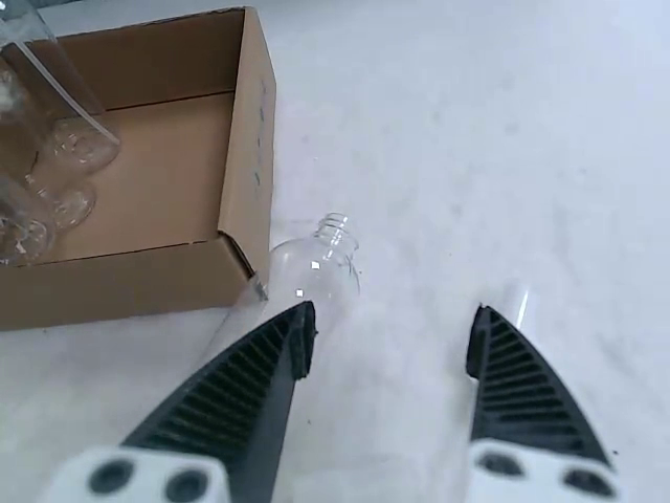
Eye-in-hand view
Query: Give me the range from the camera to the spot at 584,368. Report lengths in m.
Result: 0.183
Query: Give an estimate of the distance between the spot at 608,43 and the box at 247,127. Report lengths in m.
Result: 0.215
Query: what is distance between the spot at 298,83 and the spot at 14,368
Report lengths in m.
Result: 0.217
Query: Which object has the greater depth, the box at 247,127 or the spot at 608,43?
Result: spot at 608,43
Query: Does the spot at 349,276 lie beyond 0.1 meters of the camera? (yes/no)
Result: Yes.
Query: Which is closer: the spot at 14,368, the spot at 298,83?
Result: spot at 14,368
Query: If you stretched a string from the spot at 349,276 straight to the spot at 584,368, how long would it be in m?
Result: 0.103
